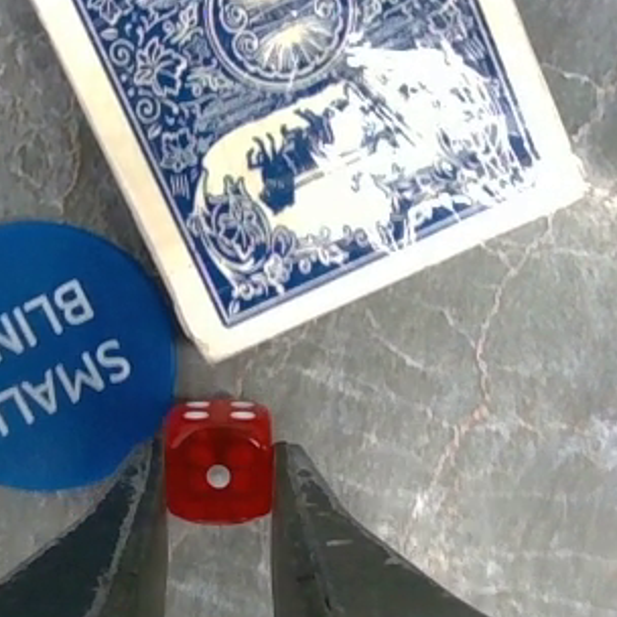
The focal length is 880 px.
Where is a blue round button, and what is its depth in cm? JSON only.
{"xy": [37, 329], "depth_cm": 15.3}
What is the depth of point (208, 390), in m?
0.159
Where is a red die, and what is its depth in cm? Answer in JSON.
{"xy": [216, 431], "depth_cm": 14.4}
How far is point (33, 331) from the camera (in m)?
0.153
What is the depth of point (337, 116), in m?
0.132
